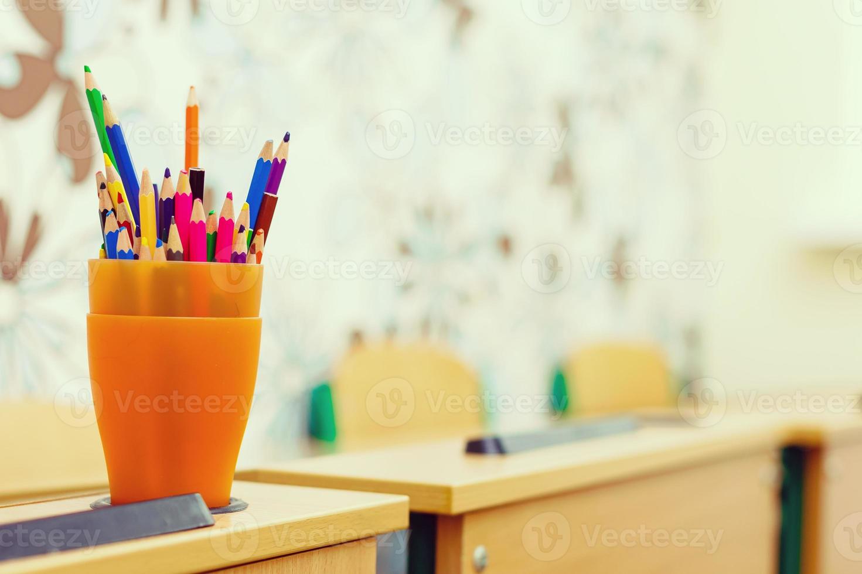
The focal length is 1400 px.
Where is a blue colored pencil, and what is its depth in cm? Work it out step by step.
Location: (122, 159)
Edges: (104, 95), (140, 221)
Span in the image = sqrt((140 - 104)^2 + (221 - 95)^2) = 131 px
Real span: about 5.8 cm
Depth = focal length * real span / span in the image = 1400 * 5.8 / 131 = 62.0 cm
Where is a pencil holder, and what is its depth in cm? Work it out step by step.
Location: (173, 373)
Edges: (168, 495), (175, 263)
Span in the image = sqrt((175 - 168)^2 + (495 - 263)^2) = 232 px
Real span: about 10.0 cm
Depth = focal length * real span / span in the image = 1400 * 10.0 / 232 = 60.3 cm
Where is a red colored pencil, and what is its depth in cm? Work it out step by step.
Location: (183, 209)
Edges: (183, 170), (186, 260)
Span in the image = sqrt((186 - 183)^2 + (260 - 170)^2) = 90 px
Real span: about 3.9 cm
Depth = focal length * real span / span in the image = 1400 * 3.9 / 90 = 60.7 cm
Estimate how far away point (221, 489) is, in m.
0.616
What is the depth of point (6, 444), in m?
0.822
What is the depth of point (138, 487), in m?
0.601
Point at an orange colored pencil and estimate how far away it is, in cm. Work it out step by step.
Location: (191, 130)
Edges: (190, 168), (192, 86)
Span in the image = sqrt((192 - 190)^2 + (168 - 86)^2) = 82 px
Real span: about 3.8 cm
Depth = focal length * real span / span in the image = 1400 * 3.8 / 82 = 64.9 cm
